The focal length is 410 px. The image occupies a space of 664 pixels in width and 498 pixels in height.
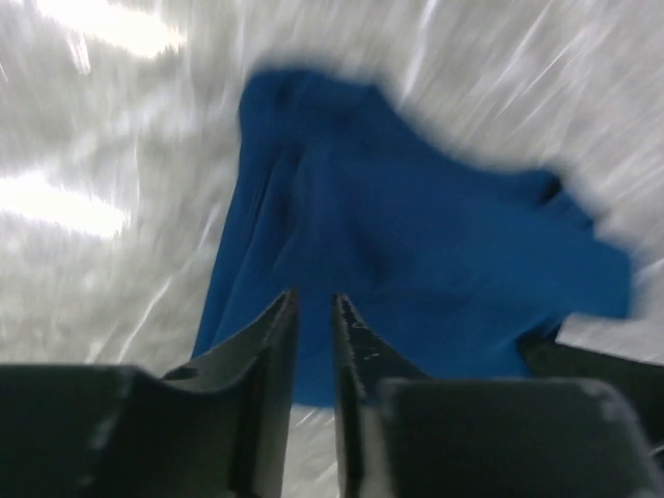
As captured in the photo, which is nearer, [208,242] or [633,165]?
[208,242]

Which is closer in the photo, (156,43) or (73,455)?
(73,455)

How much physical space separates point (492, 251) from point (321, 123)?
0.382 feet

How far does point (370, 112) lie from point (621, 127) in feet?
0.584

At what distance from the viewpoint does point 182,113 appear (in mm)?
186

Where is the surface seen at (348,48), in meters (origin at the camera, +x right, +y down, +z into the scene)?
(0.008, -0.098, 0.195)

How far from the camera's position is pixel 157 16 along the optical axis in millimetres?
169

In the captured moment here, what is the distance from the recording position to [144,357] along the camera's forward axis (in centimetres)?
22.7

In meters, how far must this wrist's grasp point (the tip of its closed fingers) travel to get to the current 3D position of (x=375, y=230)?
0.070

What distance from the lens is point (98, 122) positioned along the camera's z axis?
6.98 inches

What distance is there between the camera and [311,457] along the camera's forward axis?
0.971 ft

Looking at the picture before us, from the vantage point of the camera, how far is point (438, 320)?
23.7 centimetres

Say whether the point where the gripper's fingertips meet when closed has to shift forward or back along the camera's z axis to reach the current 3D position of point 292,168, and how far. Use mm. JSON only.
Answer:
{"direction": "forward", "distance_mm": 48}

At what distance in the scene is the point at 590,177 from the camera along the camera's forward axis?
0.271 m

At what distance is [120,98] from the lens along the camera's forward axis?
0.579 feet

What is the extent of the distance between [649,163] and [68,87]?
1.158ft

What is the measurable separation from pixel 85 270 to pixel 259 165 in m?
0.101

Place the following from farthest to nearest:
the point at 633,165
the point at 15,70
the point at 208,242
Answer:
the point at 633,165
the point at 208,242
the point at 15,70

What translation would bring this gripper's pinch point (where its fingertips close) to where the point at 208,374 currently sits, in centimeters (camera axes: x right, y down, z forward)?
(-1.8, 0.6, -7.2)

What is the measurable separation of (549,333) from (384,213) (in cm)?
13.6

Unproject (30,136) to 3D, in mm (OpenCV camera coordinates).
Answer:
(-129, -49, 172)

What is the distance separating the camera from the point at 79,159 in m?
0.181

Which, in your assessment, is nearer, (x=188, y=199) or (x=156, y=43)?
(x=156, y=43)

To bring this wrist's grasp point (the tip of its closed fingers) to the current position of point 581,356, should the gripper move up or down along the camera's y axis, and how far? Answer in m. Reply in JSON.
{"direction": "down", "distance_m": 0.041}

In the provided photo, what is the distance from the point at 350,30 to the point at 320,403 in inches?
8.15

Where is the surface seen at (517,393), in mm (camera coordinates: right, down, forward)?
(15, 12, 33)

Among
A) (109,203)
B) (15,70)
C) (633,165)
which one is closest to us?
(15,70)
